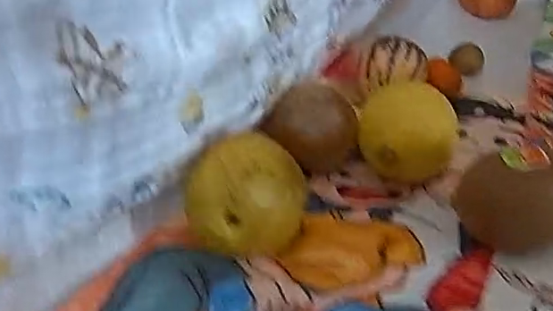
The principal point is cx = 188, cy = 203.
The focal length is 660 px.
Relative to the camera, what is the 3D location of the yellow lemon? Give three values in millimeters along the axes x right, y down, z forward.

109, -40, 318

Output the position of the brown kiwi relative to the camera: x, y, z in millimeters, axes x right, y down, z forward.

142, -4, 259

